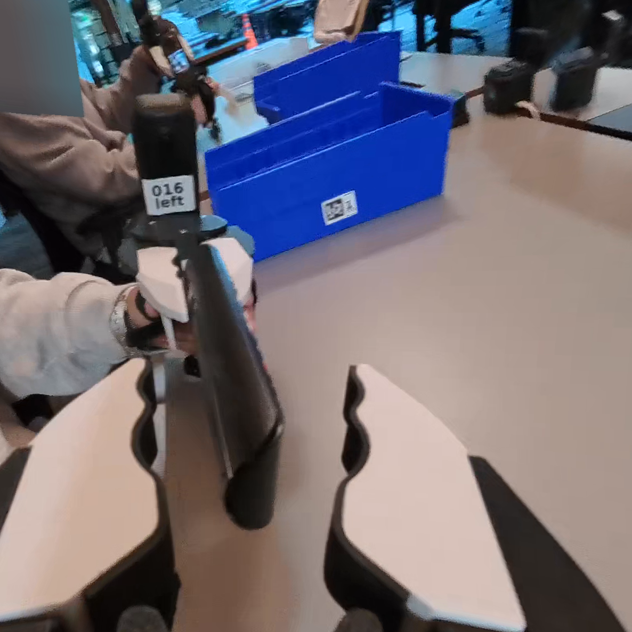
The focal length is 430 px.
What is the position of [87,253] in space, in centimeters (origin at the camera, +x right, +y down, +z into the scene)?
(-66.4, -17.3, 119.4)

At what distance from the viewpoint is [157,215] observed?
0.35 meters

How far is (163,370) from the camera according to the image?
42.4 centimetres

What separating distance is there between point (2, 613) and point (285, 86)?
1.04 meters

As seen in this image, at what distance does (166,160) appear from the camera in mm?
323

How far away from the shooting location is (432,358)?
0.36m

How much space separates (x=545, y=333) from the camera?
36.1 cm

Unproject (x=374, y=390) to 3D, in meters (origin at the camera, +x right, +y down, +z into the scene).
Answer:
(0.014, 0.021, 0.115)

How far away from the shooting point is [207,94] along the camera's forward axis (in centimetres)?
105.8

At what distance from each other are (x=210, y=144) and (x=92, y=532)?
122.4 centimetres

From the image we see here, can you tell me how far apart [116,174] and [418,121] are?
755 mm

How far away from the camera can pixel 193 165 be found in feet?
1.10

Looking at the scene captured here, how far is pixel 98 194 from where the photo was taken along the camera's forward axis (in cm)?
100.6

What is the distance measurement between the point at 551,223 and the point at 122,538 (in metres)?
0.52

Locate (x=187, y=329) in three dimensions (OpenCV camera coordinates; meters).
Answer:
(-0.100, 0.012, 0.318)

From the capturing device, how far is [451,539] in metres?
0.07
